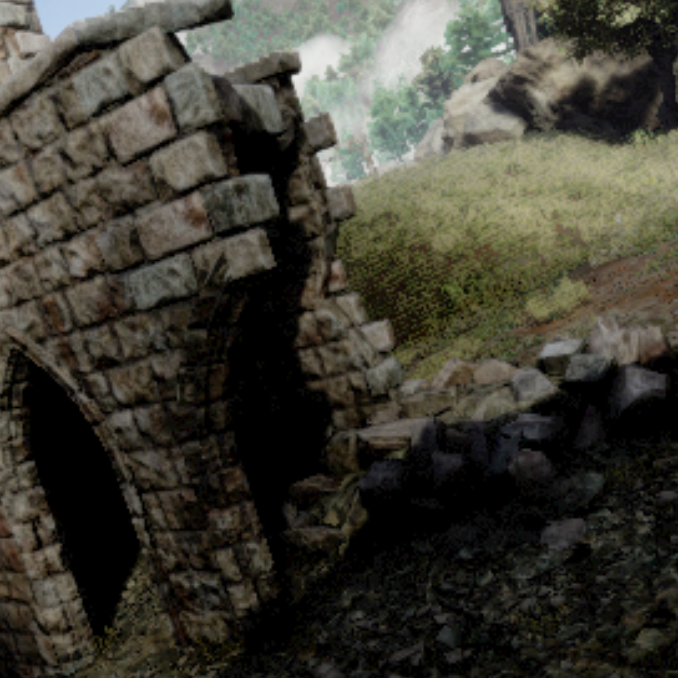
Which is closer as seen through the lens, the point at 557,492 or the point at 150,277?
the point at 150,277

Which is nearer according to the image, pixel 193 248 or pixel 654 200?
pixel 193 248

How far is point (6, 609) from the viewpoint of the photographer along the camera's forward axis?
9.02 meters

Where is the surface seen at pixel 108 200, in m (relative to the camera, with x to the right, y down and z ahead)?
(-2.00, -1.20, 6.66)

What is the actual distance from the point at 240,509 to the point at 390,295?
9.89 metres

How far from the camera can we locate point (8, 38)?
1195 cm

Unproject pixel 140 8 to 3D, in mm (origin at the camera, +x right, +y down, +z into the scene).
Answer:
(-1531, -2522, 5975)

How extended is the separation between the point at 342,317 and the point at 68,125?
13.9 ft

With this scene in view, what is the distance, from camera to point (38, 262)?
725 cm

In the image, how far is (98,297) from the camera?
23.0 ft

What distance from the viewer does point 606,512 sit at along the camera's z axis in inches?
263

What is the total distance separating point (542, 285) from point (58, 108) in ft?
31.7

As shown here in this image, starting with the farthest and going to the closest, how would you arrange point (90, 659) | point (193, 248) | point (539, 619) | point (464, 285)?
point (464, 285) → point (90, 659) → point (193, 248) → point (539, 619)

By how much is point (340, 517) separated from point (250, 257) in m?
3.53

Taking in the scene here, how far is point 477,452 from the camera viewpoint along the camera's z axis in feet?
25.9

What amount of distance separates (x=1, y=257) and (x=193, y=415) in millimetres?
2642

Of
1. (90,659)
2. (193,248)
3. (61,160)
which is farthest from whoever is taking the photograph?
(90,659)

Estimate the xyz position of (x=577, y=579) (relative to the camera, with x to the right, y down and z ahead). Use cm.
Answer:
(161, 170, 605)

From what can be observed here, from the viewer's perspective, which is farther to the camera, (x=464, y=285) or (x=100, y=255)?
(x=464, y=285)

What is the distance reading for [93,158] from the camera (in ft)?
21.7

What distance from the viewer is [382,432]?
28.7ft

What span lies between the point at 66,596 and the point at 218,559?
2697 mm

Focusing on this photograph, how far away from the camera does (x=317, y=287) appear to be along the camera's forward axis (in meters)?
9.71
